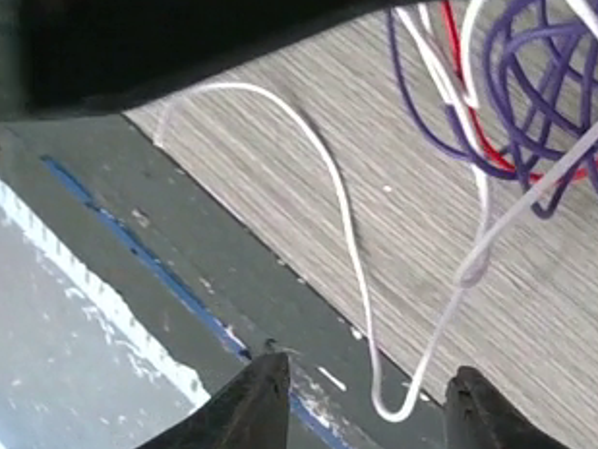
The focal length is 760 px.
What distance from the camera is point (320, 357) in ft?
0.897

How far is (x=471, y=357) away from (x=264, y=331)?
9.8 centimetres

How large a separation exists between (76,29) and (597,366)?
0.158 metres

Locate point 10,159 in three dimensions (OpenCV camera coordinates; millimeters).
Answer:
(-135, -30, 376)

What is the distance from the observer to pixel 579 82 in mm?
156

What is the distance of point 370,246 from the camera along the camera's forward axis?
22.9 cm

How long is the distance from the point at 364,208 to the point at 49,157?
182mm

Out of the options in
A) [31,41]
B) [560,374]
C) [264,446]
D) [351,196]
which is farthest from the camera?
[351,196]

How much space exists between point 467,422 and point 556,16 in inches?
3.48

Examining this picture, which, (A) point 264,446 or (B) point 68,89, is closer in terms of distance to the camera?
(B) point 68,89

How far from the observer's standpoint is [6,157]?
37.8cm

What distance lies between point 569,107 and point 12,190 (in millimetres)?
303

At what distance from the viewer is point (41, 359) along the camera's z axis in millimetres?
480

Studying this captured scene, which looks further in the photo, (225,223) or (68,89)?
(225,223)

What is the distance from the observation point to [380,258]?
0.228 meters

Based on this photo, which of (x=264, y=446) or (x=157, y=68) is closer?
(x=157, y=68)

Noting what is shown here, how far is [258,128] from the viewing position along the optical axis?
0.794 ft

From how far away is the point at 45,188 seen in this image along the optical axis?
14.38 inches

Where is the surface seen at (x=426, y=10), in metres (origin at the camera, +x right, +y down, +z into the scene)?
(0.030, -0.049, 0.176)

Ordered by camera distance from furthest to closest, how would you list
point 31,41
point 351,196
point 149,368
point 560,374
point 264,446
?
1. point 149,368
2. point 351,196
3. point 560,374
4. point 264,446
5. point 31,41

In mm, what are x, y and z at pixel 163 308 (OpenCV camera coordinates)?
(-58, 37, 336)

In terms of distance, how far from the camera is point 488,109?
0.174 metres

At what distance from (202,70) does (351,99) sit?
12.7 centimetres
